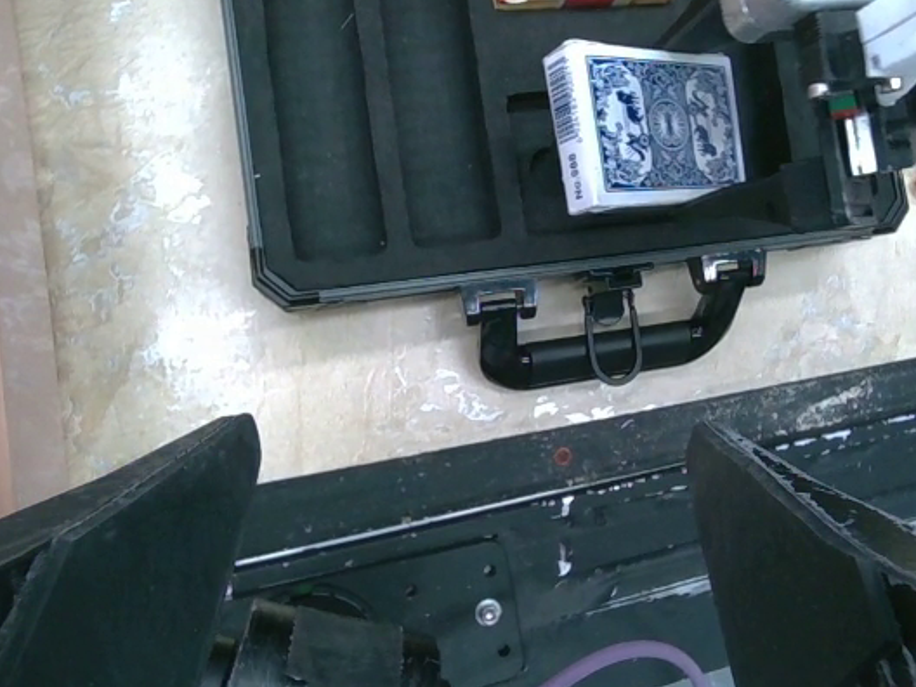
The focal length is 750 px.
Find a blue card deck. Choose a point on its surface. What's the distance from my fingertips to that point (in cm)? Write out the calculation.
Where the fingertips would meet: pixel (471, 431), depth ≈ 14.8 cm
Blue card deck: pixel (644, 113), depth ≈ 30.6 cm
Forward = object depth − fingertip depth = 30.6 − 14.8 = 15.8 cm
Right of the fingertips ≈ 6.3 cm
Down from the fingertips ≈ -10.3 cm
Straight-line distance = √(forward² + right² + down²) = √(15.8² + 6.3² + (-10.3)²) = 19.9 cm
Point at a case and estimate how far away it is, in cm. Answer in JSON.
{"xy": [389, 77], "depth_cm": 35.8}
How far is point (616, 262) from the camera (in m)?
0.355
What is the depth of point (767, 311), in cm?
43.4
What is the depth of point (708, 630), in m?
0.402
